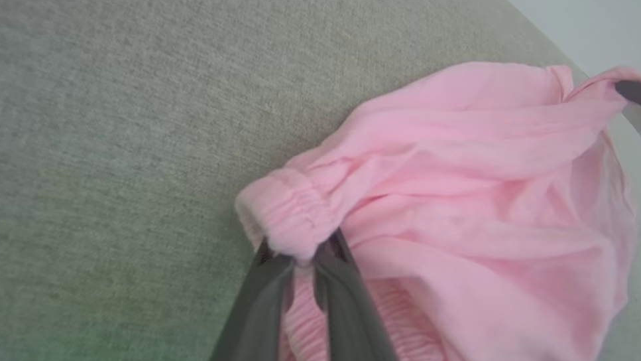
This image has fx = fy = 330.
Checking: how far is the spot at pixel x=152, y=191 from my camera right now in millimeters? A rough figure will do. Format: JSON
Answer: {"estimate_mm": 95}
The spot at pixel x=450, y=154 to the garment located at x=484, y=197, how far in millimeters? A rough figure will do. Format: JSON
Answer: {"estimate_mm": 37}
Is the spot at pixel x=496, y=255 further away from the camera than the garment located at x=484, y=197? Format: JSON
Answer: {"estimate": false}
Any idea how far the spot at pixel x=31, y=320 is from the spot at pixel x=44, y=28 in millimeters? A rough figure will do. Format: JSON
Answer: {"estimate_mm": 83}
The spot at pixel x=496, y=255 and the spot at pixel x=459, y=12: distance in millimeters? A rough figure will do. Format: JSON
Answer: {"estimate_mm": 172}
